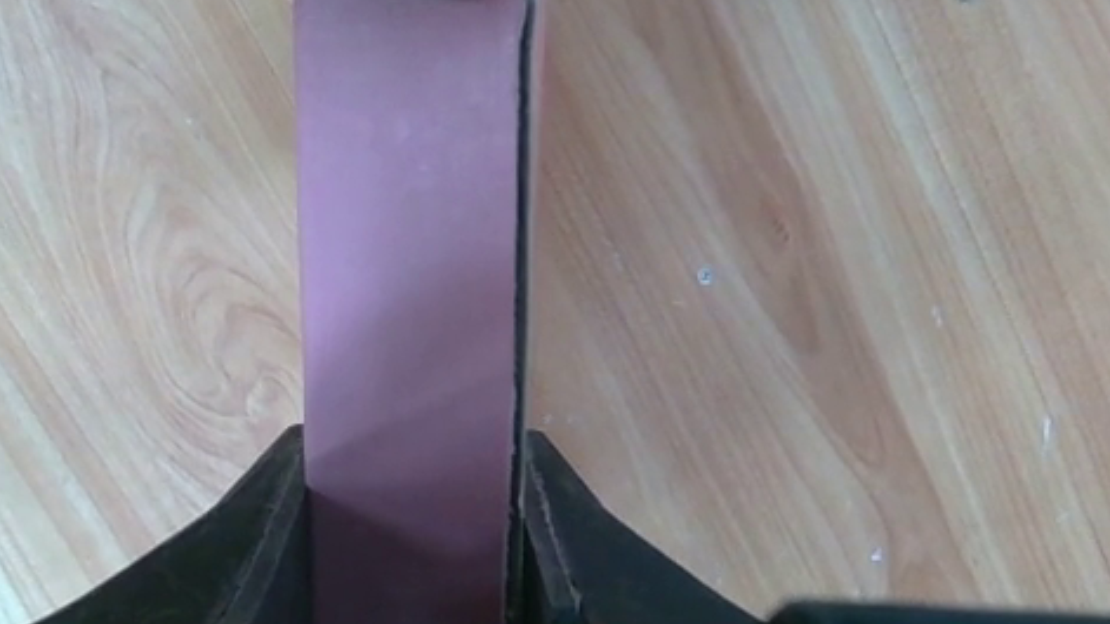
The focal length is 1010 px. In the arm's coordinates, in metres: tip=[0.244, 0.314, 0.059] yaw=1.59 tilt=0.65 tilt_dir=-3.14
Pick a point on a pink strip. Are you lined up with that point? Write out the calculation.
Pink strip: pixel (415, 93)
Where the gripper would land if lowered vertically: (369, 455)
Gap right in the picture ≈ 0.008 m
Gap up in the picture ≈ 0.052 m
Picture right, in the arm's axes = (cos(yaw), sin(yaw)) = (cos(1.59), sin(1.59)) = (-0.019, 1.000)
Picture up, in the arm's axes = (-sin(yaw), cos(yaw)) = (-1.000, -0.019)
Move = gap right × picture right + gap up × picture up = 0.008 × (-0.019, 1.000) + 0.052 × (-1.000, -0.019) = (-0.052, 0.007) m
Goal = tip + move = (0.244, 0.314) + (-0.052, 0.007) = (0.192, 0.321) m
Distance to move = √((-0.052)² + 0.007²) = 0.052 m
Lined up (within 0.02 m)? 0.052 ≥ 0.02, so no
